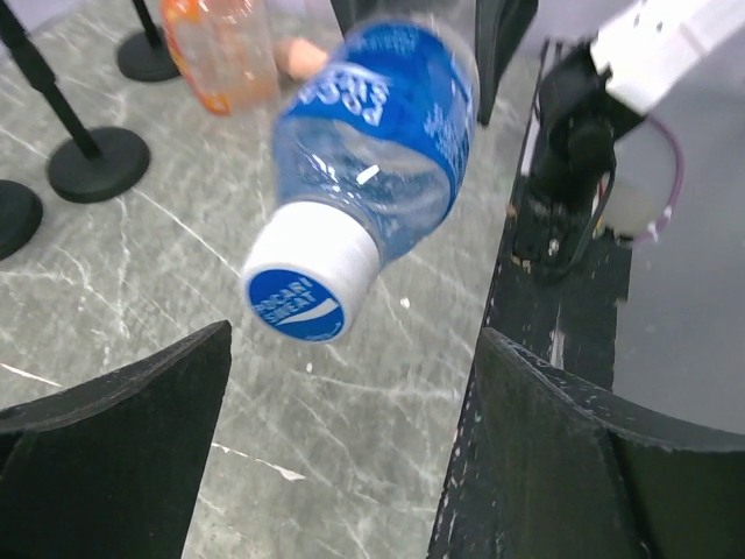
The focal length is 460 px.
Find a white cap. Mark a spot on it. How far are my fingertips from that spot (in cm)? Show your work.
Where the fingertips would meet: pixel (352, 336), depth ≈ 14.9 cm
White cap: pixel (311, 268), depth ≈ 10.3 cm
Ahead = object depth − fingertip depth = 10.3 − 14.9 = -4.6 cm
Right of the fingertips ≈ -0.8 cm
Down from the fingertips ≈ -2.1 cm
Straight-line distance = √(ahead² + right² + down²) = √((-4.6)² + (-0.8)² + (-2.1)²) = 5.1 cm
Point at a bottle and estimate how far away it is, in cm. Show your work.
Position in the image: (370, 140)
Edges: (284, 111), (425, 235)
Span in the image = √((425 − 284)² + (235 − 111)²) = 188 px
Real span ≈ 5.5 cm
Depth = focal length × real span ÷ span in the image = 460 × 5.5 ÷ 188 = 13.5 cm
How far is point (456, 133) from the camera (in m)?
0.137
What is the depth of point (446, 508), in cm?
33.9
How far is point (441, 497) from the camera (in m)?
0.343
